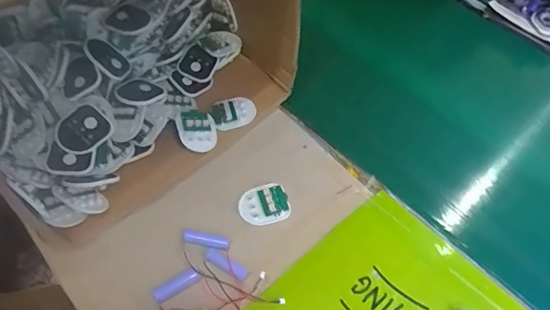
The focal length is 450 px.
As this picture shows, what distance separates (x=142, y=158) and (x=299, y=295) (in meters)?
0.255

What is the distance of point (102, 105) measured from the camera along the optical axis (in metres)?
0.552

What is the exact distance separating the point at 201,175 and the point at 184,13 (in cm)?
22.3

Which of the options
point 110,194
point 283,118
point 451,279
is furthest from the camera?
point 283,118

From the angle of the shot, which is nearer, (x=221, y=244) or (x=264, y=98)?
(x=221, y=244)

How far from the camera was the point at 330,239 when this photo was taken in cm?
49.7

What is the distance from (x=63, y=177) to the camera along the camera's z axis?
50.7 cm

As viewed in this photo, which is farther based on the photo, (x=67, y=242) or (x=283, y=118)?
(x=283, y=118)

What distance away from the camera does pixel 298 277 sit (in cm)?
47.5

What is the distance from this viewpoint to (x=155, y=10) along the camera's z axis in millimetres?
610

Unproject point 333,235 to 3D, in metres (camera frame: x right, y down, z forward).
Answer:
(0.066, 0.090, 0.500)

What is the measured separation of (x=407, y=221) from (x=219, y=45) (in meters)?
0.335

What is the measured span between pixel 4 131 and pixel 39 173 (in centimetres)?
6.6

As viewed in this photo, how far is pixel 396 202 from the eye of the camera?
1.736ft

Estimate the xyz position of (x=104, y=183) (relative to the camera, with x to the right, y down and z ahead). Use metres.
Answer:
(-0.197, 0.033, 0.516)

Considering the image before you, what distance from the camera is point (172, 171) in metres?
0.553

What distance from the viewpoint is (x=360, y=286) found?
18.51 inches

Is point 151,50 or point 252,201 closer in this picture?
point 252,201

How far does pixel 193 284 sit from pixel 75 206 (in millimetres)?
158

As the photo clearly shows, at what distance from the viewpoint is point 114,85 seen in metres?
0.566

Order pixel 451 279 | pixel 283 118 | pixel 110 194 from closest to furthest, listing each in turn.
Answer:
pixel 451 279
pixel 110 194
pixel 283 118

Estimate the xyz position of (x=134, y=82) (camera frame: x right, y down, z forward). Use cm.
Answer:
(-18.3, -9.4, 57.9)

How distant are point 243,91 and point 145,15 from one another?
16.4 cm
